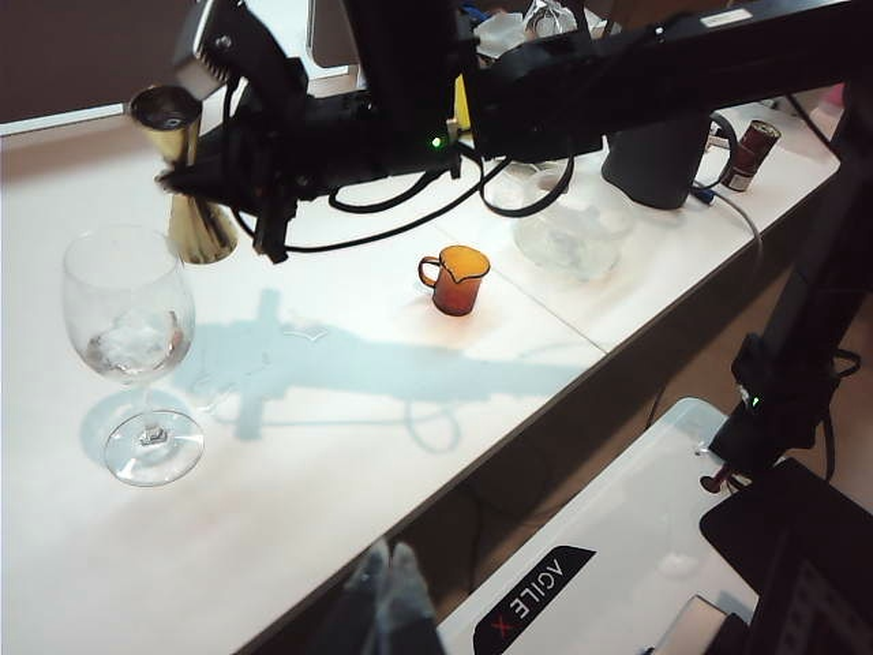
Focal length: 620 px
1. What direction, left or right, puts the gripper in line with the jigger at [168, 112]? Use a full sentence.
The jigger at [168, 112] is positioned to the gripper's left.
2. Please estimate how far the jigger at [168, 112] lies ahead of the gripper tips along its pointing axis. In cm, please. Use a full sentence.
Measured along the approach axis, the fingertips are short of the jigger at [168, 112] by 32.8 cm.
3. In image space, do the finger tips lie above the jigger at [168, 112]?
No.
